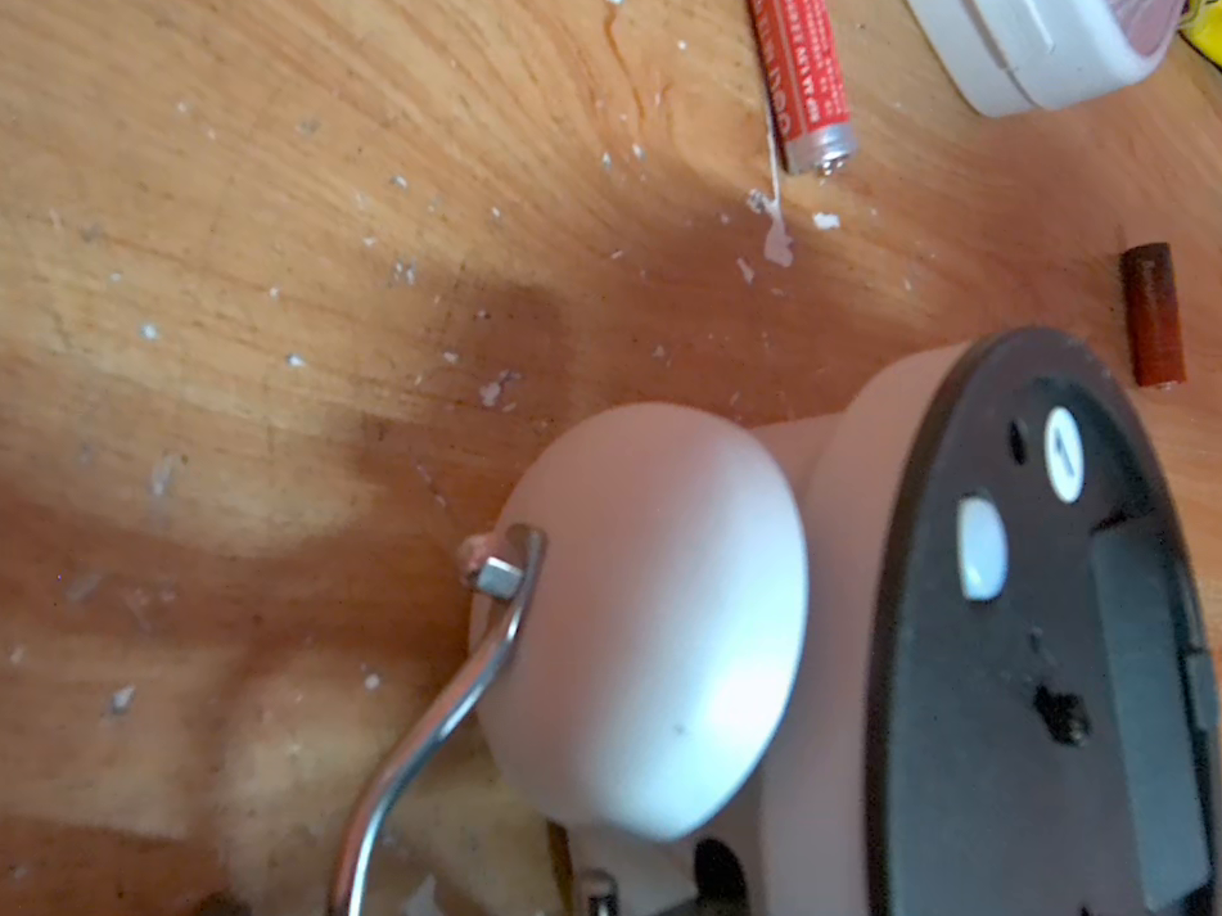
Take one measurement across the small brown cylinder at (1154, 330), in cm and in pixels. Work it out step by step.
Physical size ~ 4.9 cm
Opposite edges: (1143, 245), (1162, 387)
Apparent size = sqrt((1162 - 1143)**2 + (387 - 245)**2) = 143 px
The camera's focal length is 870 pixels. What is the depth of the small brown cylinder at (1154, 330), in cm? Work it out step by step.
Depth = focal length * physical size / apparent size = 870 * 4.9 / 143 = 29.8 cm
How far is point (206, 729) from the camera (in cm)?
9.8
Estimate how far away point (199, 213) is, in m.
0.103
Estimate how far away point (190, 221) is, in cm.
10.3
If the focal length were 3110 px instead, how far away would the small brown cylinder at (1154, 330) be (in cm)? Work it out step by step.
Depth = focal length * physical size / apparent size = 3110 * 4.9 / 143 = 106.6 cm
